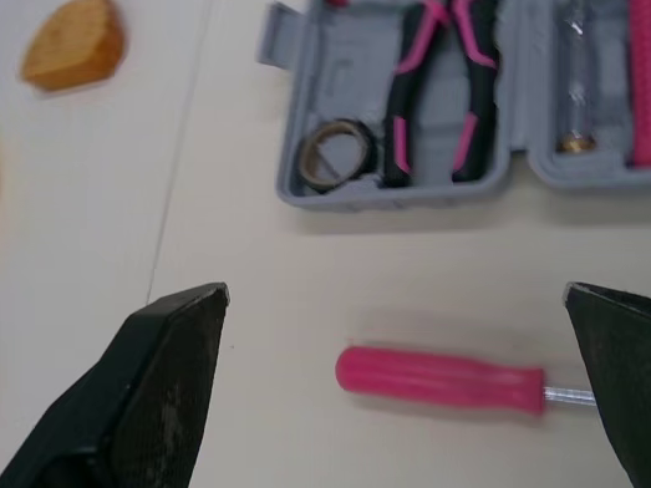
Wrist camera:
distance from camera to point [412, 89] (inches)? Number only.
9.1

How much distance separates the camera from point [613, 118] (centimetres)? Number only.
19.0

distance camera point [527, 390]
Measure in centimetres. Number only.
17.4

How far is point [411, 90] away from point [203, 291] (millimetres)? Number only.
172

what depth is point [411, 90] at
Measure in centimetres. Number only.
23.2

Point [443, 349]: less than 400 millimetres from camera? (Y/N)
Y

